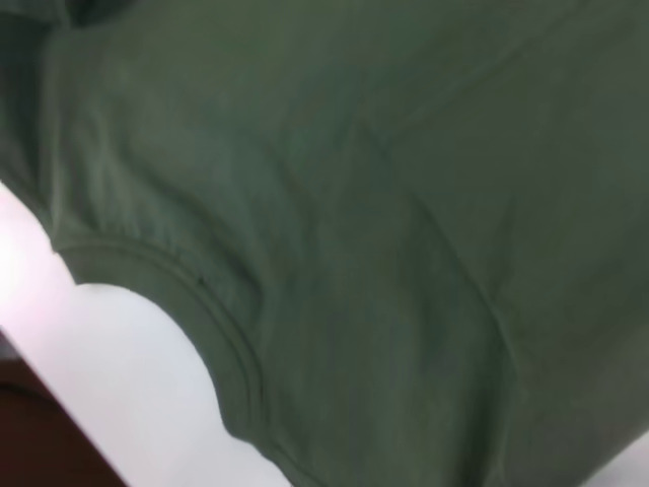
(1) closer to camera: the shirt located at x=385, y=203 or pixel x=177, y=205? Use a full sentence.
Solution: Of the shirt located at x=385, y=203 and pixel x=177, y=205, the one in front from the camera's view is the shirt located at x=385, y=203.
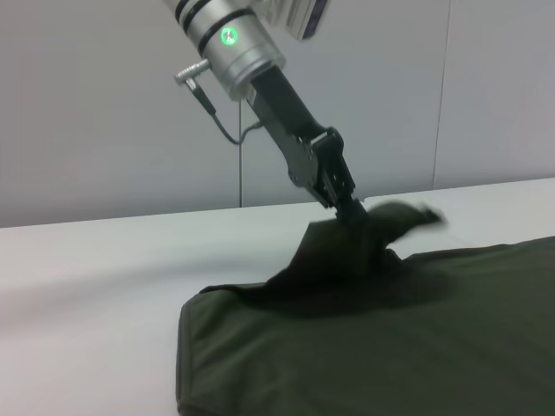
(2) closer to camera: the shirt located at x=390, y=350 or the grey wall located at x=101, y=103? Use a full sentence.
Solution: Of the shirt located at x=390, y=350 and the grey wall located at x=101, y=103, the one in front from the camera's view is the shirt.
